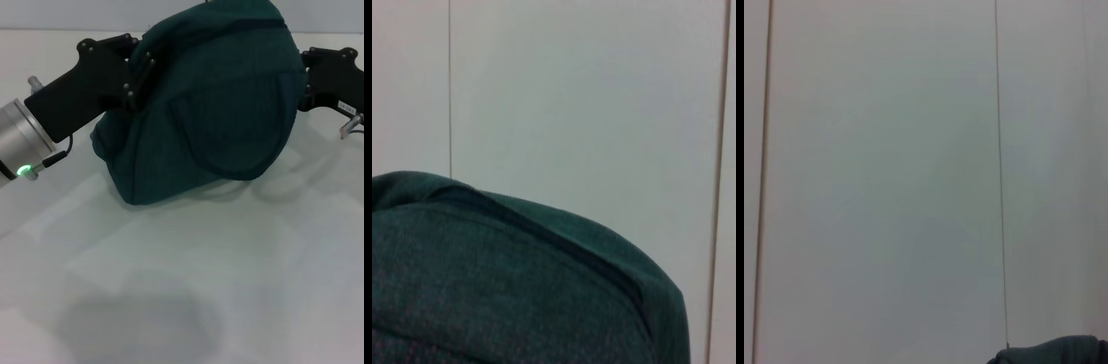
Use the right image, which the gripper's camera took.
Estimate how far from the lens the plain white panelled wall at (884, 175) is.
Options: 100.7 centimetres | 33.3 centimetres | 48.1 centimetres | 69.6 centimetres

48.1 centimetres

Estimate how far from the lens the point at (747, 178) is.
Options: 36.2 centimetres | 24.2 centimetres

36.2 centimetres

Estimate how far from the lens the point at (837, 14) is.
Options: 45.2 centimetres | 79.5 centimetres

45.2 centimetres

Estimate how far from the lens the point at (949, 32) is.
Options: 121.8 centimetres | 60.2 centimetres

60.2 centimetres

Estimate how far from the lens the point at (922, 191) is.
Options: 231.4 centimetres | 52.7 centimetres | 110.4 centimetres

52.7 centimetres

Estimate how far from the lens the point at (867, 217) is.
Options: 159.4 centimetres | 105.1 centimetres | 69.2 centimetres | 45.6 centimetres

45.6 centimetres

